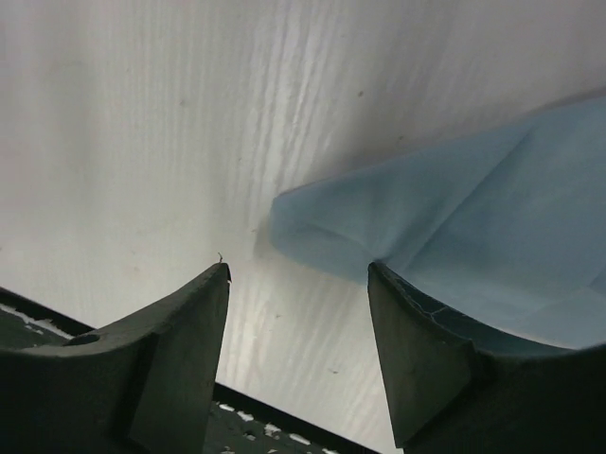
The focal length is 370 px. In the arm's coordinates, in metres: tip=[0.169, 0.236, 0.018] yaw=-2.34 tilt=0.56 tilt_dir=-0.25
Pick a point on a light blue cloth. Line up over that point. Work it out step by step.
Light blue cloth: pixel (489, 219)
Going straight down, the gripper lands at: (306, 257)
Offset right in the image ≈ 0.067 m
Offset up in the image ≈ 0.026 m
Image right, in the arm's axes = (cos(yaw), sin(yaw)) = (cos(-2.34), sin(-2.34)) = (-0.696, -0.718)
Image up, in the arm's axes = (-sin(yaw), cos(yaw)) = (0.718, -0.696)
Move = offset right × image right + offset up × image up = 0.067 × (-0.696, -0.718) + 0.026 × (0.718, -0.696) = (-0.028, -0.066) m
New position = tip + move = (0.169, 0.236) + (-0.028, -0.066) = (0.141, 0.170) m
Length of the move = √((-0.028)² + (-0.066)²) = 0.072 m
Already lined up (within 0.02 m)? 0.072 ≥ 0.02, so no
